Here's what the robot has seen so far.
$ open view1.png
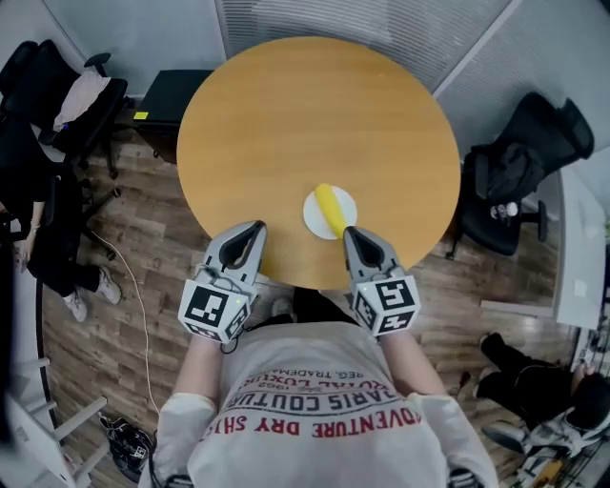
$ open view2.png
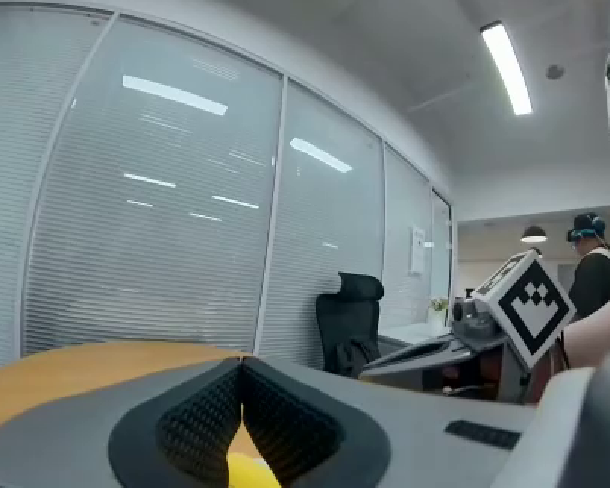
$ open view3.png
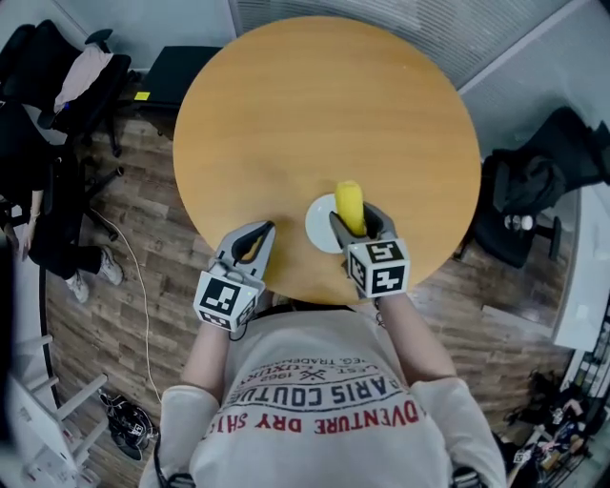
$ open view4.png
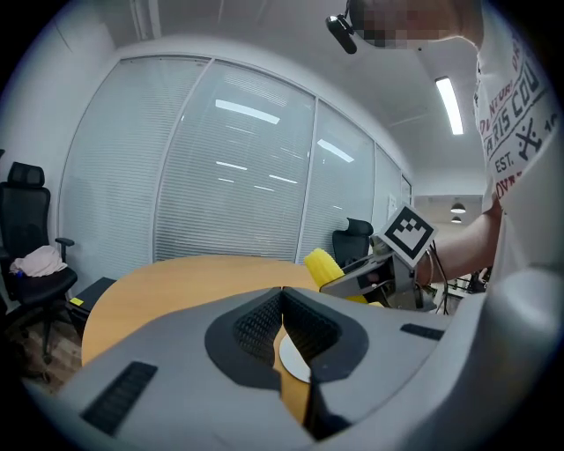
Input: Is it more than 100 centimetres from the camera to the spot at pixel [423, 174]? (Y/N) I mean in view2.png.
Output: Y.
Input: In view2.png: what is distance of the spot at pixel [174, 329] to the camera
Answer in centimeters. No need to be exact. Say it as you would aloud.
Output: Eighty-five centimetres.
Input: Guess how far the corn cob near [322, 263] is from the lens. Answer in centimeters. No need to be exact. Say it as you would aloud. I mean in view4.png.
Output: Twenty-two centimetres.
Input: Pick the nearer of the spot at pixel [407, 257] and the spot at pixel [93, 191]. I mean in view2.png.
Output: The spot at pixel [93, 191].
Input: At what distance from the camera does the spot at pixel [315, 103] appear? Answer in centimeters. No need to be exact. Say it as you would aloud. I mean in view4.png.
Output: One hundred eight centimetres.
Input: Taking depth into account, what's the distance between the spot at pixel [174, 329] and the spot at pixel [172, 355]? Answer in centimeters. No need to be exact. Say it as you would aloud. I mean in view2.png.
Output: Eighteen centimetres.
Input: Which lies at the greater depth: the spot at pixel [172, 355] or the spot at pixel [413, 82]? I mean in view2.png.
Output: The spot at pixel [413, 82].
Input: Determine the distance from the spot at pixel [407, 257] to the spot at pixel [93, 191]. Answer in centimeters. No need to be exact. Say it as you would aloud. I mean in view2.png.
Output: Two hundred thirty-eight centimetres.
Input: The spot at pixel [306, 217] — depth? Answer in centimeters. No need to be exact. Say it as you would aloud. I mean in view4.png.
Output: One hundred twelve centimetres.
